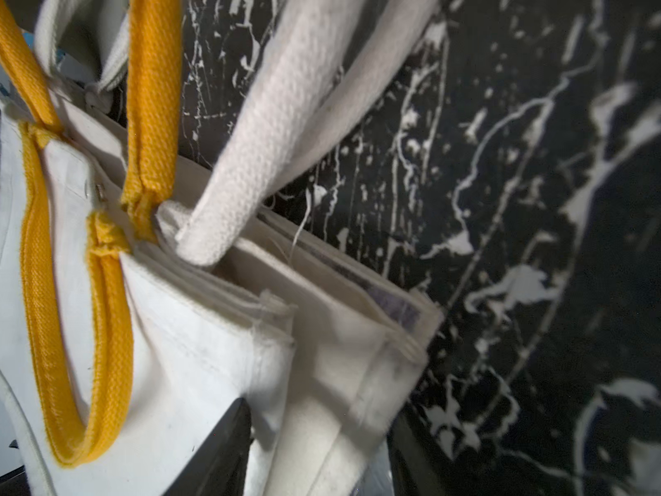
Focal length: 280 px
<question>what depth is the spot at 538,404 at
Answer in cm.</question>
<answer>7.3</answer>
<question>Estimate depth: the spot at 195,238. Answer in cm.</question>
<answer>8.4</answer>
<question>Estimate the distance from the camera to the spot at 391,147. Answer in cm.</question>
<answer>9.0</answer>
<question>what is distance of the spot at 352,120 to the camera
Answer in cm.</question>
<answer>9.3</answer>
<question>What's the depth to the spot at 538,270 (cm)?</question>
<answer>7.2</answer>
